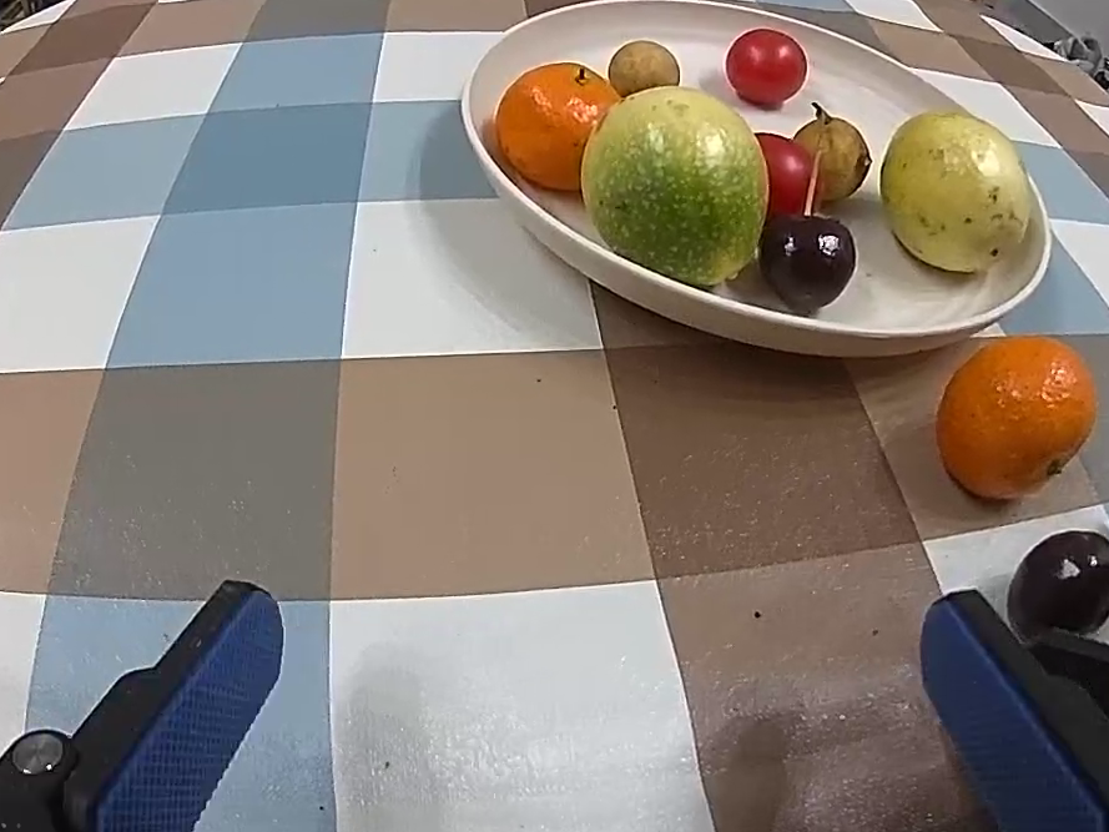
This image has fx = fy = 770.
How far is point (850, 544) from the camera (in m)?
0.197
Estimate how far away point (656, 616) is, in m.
0.178
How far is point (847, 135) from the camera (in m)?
0.273
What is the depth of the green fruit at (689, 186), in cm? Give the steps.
Physical size ≈ 5.6 cm
Endpoints: (584, 160), (765, 205)
Apparent size = sqrt((765 - 584)^2 + (205 - 160)^2) = 187 px
Depth = focal length * physical size / apparent size = 770 * 5.6 / 187 = 23.1 cm
